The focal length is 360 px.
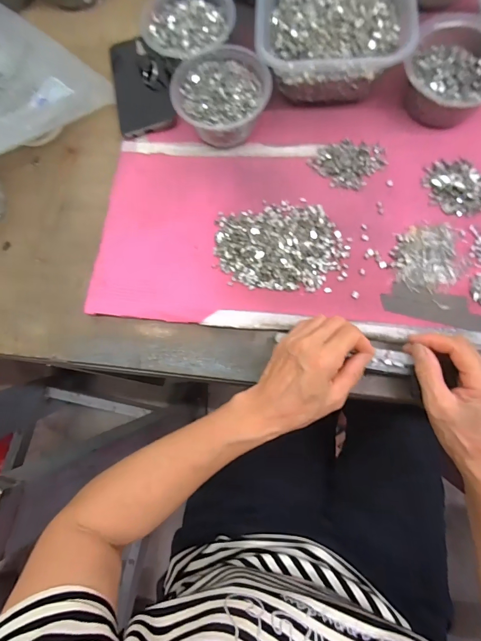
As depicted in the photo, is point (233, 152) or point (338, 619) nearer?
point (338, 619)

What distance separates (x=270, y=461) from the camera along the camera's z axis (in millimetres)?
537

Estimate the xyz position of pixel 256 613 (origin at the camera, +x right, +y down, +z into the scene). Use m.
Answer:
(0.011, 0.209, 0.255)

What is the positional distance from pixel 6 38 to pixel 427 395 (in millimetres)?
700

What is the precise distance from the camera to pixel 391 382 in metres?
0.385

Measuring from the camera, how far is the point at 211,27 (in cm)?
44.4

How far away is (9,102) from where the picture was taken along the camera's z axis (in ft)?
1.538

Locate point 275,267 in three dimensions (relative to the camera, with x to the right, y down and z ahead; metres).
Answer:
(0.039, -0.060, 0.407)

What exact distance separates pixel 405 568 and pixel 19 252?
0.605 meters

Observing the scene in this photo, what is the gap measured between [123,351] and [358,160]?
0.361 m

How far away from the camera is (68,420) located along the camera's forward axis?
44.61 inches

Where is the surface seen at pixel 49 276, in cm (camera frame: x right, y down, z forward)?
(-24.1, -5.6, 45.4)

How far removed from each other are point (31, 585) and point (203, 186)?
1.392 feet

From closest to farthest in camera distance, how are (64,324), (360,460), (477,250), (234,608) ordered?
1. (234,608)
2. (477,250)
3. (64,324)
4. (360,460)

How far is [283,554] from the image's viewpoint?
1.254 ft

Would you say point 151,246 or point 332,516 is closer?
point 151,246

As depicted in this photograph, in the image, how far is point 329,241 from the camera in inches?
16.22

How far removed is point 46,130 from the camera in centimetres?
46.6

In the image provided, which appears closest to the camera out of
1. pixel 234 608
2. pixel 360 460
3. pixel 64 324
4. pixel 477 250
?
pixel 234 608

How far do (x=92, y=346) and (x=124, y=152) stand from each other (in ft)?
0.840

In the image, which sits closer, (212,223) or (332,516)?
(212,223)

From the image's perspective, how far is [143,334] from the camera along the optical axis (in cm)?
41.9

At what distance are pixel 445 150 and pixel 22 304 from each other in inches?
21.63
